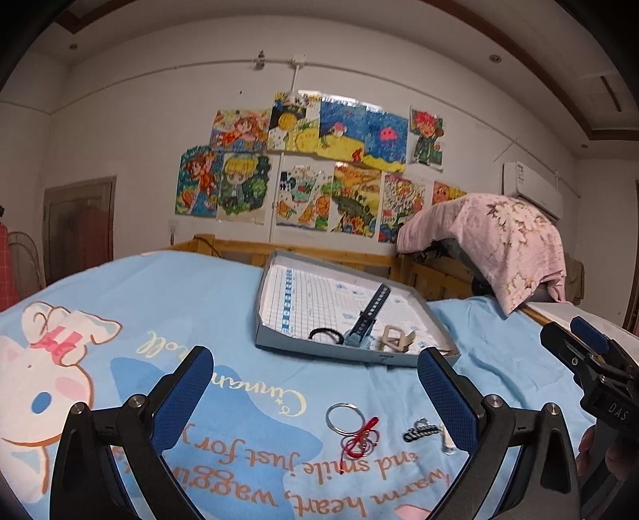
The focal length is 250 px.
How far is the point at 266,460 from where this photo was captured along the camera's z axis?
16.4 centimetres

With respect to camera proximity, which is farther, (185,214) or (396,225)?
(396,225)

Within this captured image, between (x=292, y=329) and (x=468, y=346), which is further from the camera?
(x=468, y=346)

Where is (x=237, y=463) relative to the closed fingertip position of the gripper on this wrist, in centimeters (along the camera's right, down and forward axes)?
(-6.1, 11.2, 1.7)

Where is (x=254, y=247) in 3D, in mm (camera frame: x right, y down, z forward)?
(-304, -152, 1199)

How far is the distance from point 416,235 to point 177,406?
114.4cm

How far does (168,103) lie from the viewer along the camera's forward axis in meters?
0.95

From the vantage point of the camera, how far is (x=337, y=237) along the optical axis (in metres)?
1.26

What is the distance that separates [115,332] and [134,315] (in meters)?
0.04

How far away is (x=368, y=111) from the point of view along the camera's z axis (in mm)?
1095

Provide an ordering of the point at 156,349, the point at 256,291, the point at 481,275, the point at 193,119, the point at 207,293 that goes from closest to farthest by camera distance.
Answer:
the point at 156,349
the point at 207,293
the point at 256,291
the point at 481,275
the point at 193,119

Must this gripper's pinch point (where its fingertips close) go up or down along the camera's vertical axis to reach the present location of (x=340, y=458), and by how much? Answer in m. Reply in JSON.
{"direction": "down", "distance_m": 0.136}

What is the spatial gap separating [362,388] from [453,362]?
192 millimetres

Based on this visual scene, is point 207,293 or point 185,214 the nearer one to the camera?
point 207,293

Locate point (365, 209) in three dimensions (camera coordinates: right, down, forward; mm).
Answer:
(261, -357, 1235)

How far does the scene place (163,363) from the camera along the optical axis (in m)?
0.20

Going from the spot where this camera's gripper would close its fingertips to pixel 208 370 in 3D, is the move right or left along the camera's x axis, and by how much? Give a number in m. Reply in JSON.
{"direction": "left", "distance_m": 0.048}

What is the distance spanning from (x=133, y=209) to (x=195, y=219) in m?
0.43

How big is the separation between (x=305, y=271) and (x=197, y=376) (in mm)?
447

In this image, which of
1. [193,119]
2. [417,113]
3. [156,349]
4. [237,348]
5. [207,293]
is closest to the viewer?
[156,349]

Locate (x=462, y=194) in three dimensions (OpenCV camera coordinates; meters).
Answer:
(0.907, -0.517, 1.266)

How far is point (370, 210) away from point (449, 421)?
1.26 metres

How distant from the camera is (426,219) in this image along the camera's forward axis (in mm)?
993

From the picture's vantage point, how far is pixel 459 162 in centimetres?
121.2

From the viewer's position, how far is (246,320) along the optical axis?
33.9cm

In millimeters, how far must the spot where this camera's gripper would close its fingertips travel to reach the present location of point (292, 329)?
235

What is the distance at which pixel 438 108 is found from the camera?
1110 millimetres
